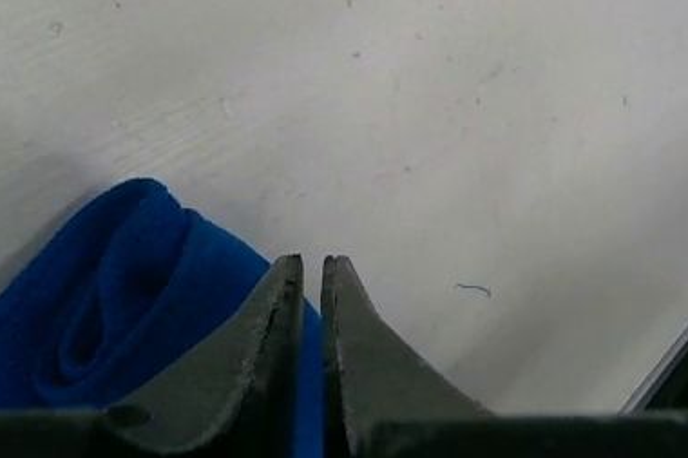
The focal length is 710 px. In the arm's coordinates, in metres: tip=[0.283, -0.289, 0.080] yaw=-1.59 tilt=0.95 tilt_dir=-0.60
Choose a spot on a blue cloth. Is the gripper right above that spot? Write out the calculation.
Blue cloth: pixel (138, 276)
Where the gripper would land: (203, 223)
Error right in the picture ≈ -0.017 m
Error up in the picture ≈ -0.012 m
Picture right, in the arm's axes = (cos(yaw), sin(yaw)) = (cos(-1.59), sin(-1.59)) = (-0.019, -1.000)
Picture up, in the arm's axes = (-sin(yaw), cos(yaw)) = (1.000, -0.019)
Move = error right · picture right + error up · picture up = -0.017 · (-0.019, -1.000) + (-0.012) · (1.000, -0.019) = (-0.012, 0.017) m
Target = tip + move = (0.283, -0.289) + (-0.012, 0.017) = (0.271, -0.272) m
Distance to move = √((-0.012)² + 0.017²) = 0.021 m
Lined up (within 0.02 m)? 0.021 ≥ 0.02, so no
